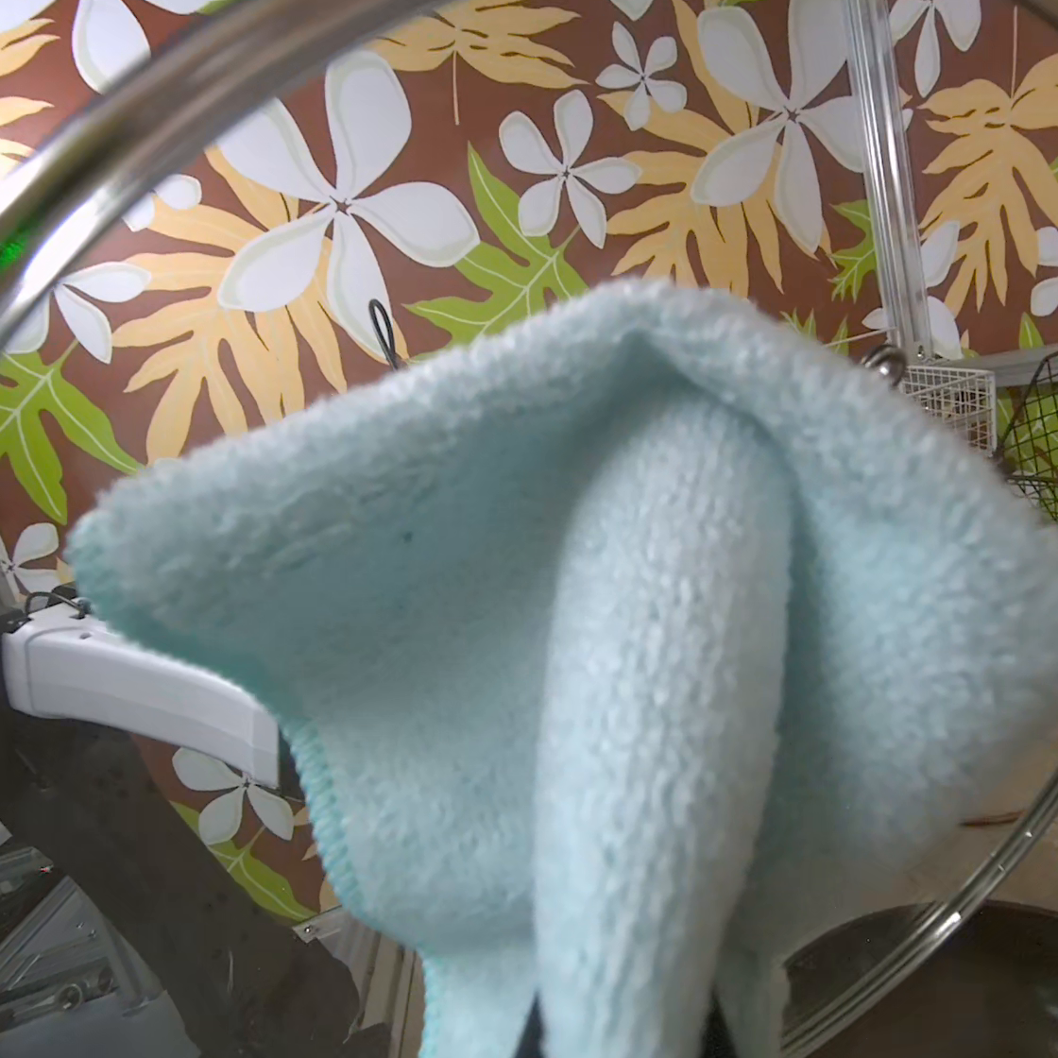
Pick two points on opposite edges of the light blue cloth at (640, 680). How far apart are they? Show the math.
Actual size: about 9.6 cm
Opposite edges: (330, 872), (990, 466)
Size in the image = sqrt((990 - 330)^2 + (872 - 466)^2) = 775 px
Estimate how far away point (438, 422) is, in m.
0.07
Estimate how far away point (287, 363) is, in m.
0.66
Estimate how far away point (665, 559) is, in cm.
6.7
